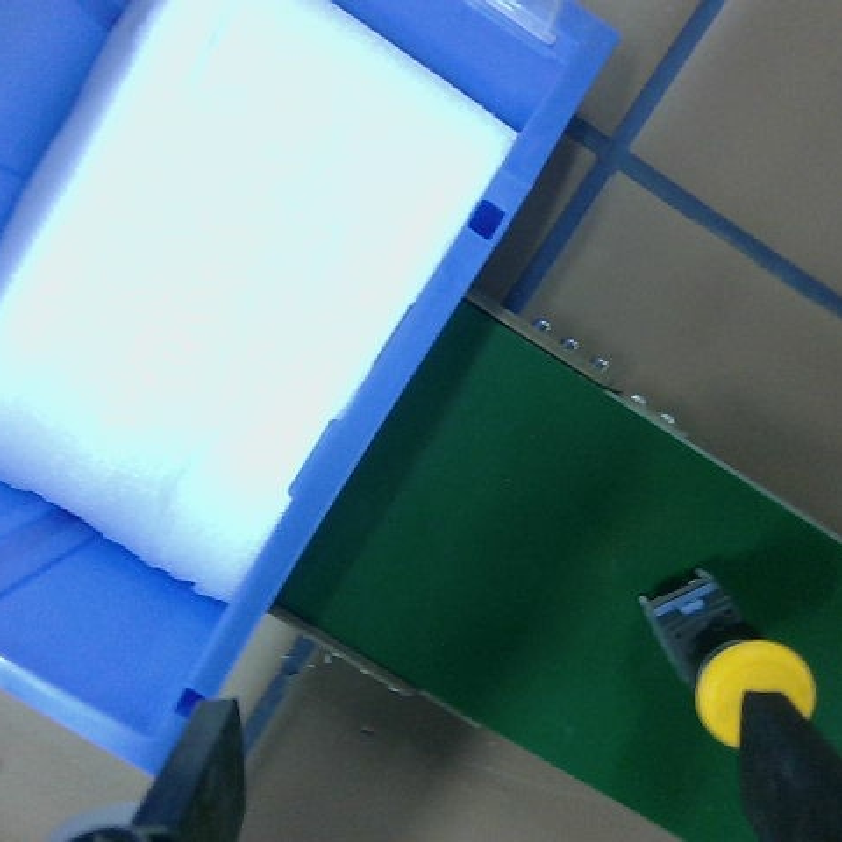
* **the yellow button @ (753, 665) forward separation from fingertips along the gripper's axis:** 12.4 cm
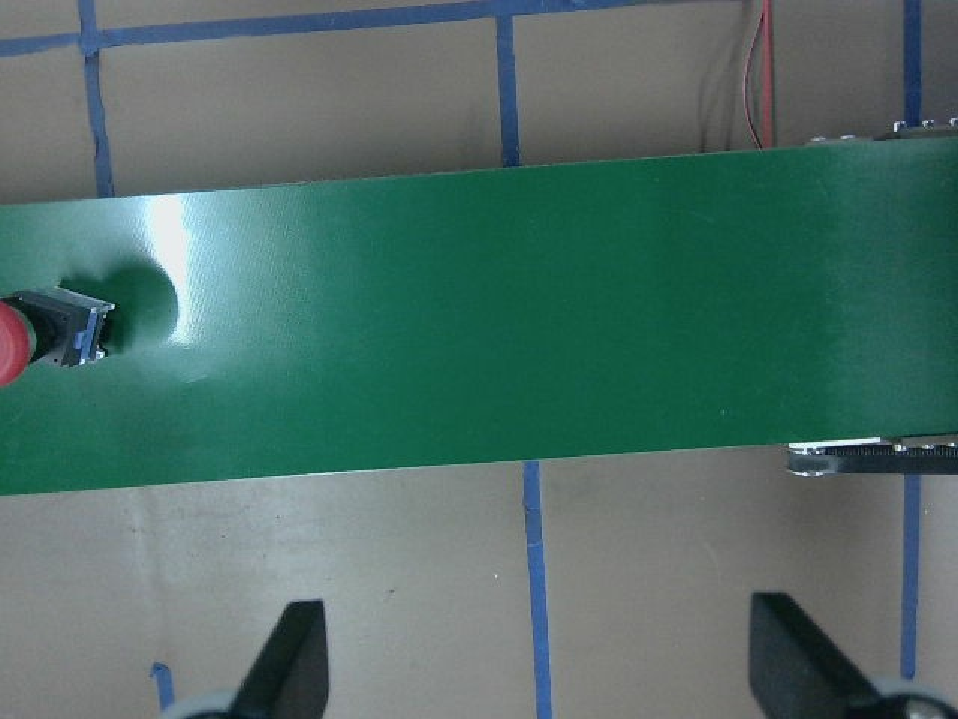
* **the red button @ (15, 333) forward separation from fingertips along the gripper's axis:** 14.9 cm
